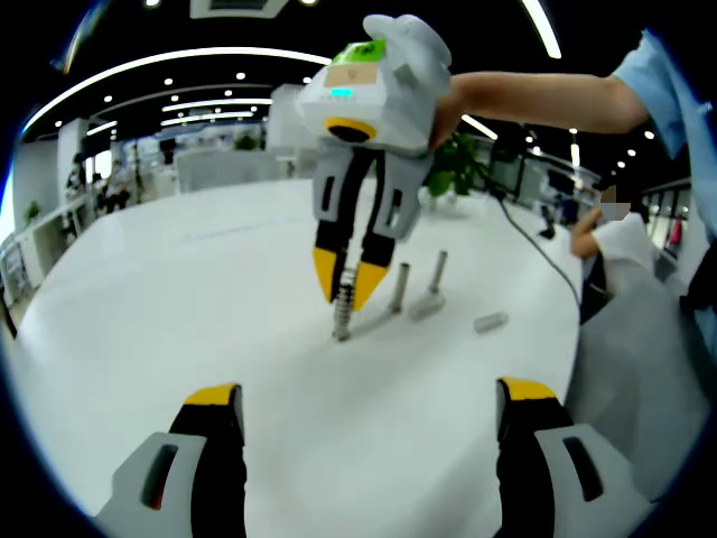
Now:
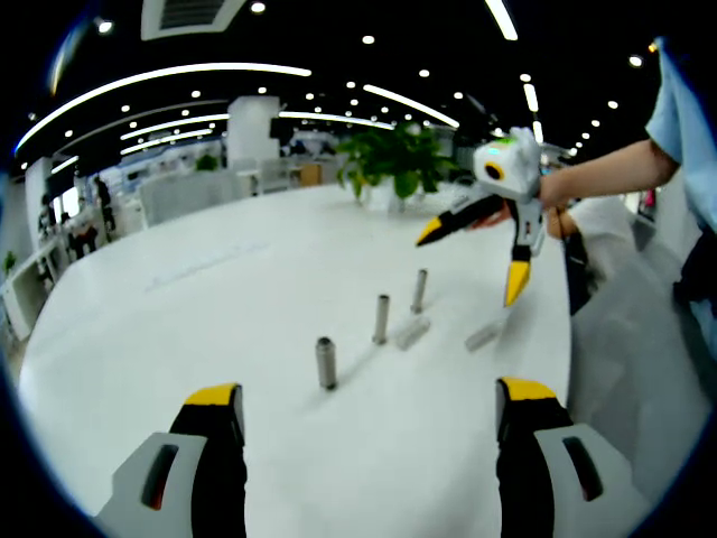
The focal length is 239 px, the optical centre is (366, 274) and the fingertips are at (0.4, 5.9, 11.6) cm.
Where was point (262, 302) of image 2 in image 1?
[288, 266]
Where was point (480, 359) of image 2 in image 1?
[487, 342]
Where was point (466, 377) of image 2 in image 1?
[473, 358]
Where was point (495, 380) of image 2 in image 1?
[496, 380]
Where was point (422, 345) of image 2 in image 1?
[433, 320]
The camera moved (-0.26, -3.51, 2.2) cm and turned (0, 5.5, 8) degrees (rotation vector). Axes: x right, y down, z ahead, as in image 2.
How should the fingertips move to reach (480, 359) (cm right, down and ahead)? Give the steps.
In image 1: (487, 342)
Lens distortion: too large to triangulate
Estimated depth ≈ 22.7 cm
Right of the camera ≈ 12.4 cm
Down from the camera ≈ 9.2 cm
Offset = (right, down, depth) - fingertips = (12.4, 9.2, 22.7) - (0.4, 5.9, 11.6) = (12.0, 3.3, 11.1) cm
Between the fingers? no
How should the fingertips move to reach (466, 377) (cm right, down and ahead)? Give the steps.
In image 1: (473, 358)
Lens distortion: too large to triangulate
Estimated depth ≈ 20.7 cm
Right of the camera ≈ 10.0 cm
Down from the camera ≈ 10.2 cm
Offset = (right, down, depth) - fingertips = (10.0, 10.2, 20.7) - (0.4, 5.9, 11.6) = (9.6, 4.3, 9.1) cm
Between the fingers? no
